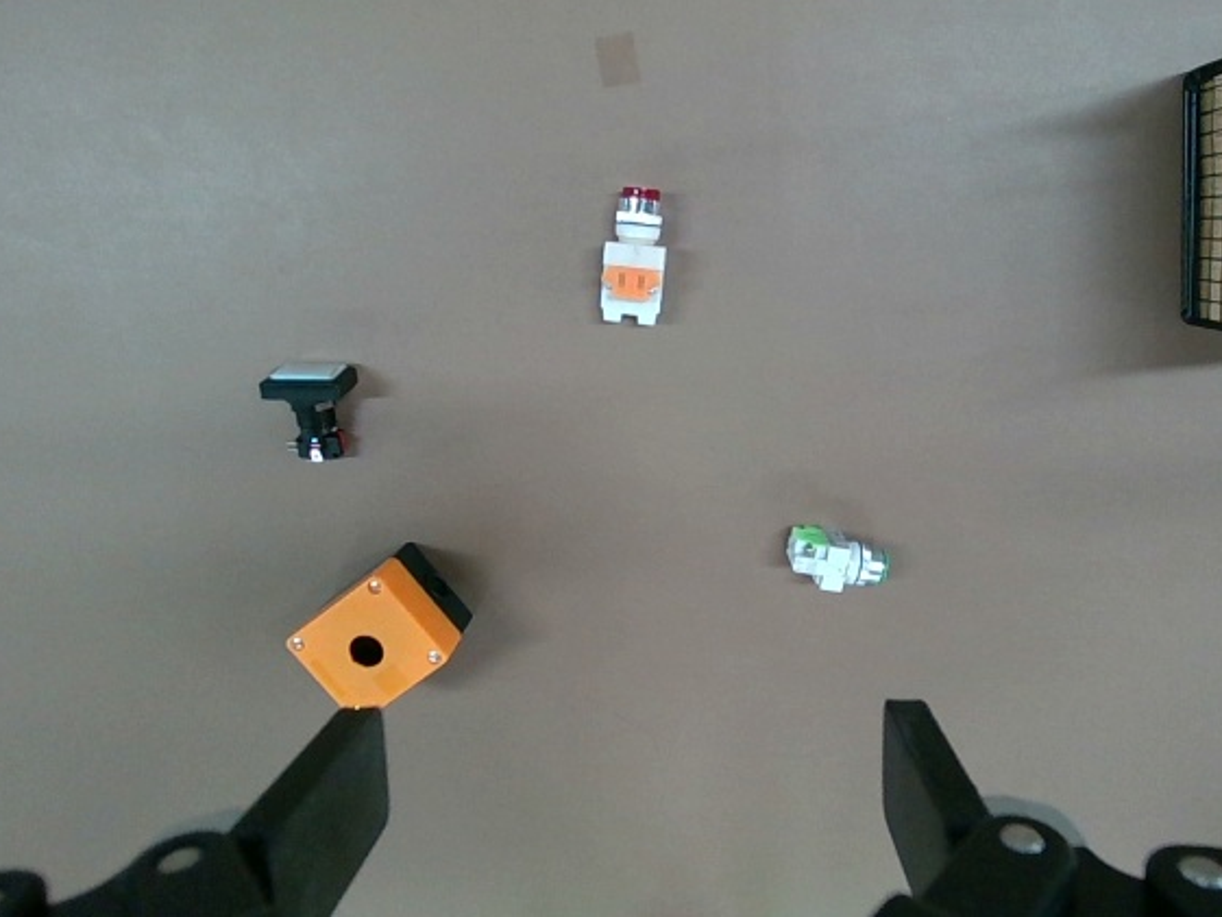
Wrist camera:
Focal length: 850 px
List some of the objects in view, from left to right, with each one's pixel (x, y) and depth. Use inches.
- black plastic part: [312, 404], 20.8 in
- orange block: [401, 624], 20.6 in
- black plastic part: [410, 554], 22.4 in
- orange block: [624, 282], 20.3 in
- white and orange device: [632, 279], 20.3 in
- white and green fitting: [835, 560], 21.2 in

